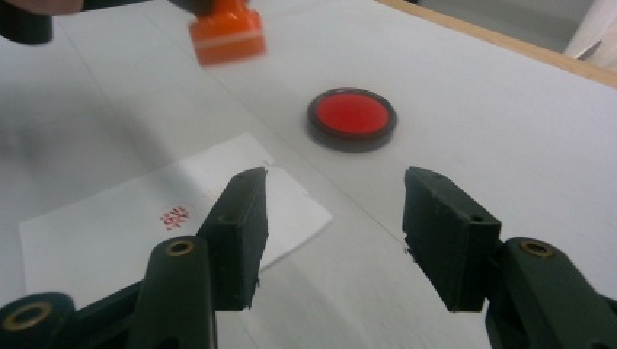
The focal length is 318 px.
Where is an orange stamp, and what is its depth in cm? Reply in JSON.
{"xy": [226, 32], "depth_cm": 10.6}
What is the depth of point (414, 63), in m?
0.328
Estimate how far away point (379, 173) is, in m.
0.214
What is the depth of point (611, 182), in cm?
21.1
